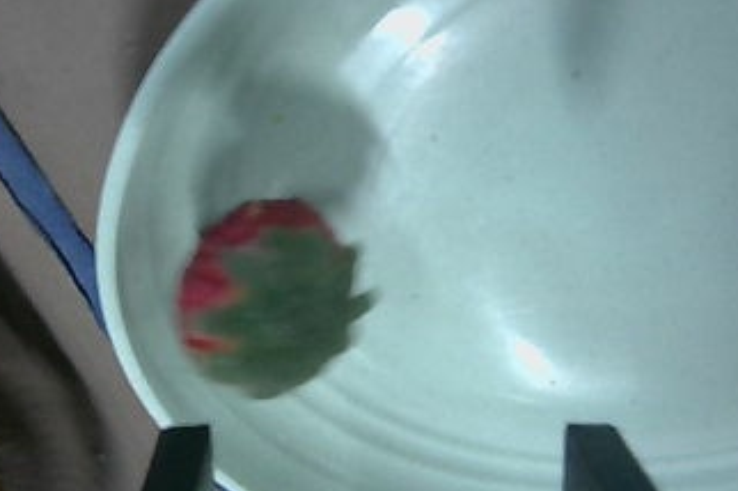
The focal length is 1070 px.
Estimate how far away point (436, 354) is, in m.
0.217
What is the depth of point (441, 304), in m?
0.206
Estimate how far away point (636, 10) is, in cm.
15.7
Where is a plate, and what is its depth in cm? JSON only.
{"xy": [640, 56], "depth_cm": 16.3}
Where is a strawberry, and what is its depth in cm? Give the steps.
Location: (267, 306)
Edge pixels: (197, 361), (333, 234)
Size in pixels = sqrt((333 - 197)^2 + (361 - 234)^2) = 186 px
Physical size ≈ 3.4 cm
Depth = focal length * physical size / size in pixels = 1070 * 3.4 / 186 = 19.6 cm
